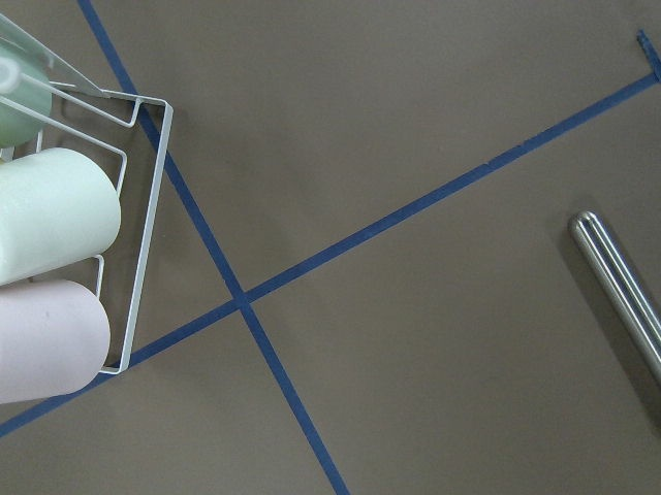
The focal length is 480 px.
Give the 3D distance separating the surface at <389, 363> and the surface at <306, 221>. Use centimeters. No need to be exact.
~14 centimeters
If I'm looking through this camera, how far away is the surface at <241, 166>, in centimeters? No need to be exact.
It's roughly 40 centimeters from the lens.
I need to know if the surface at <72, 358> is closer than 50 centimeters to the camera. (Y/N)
Y
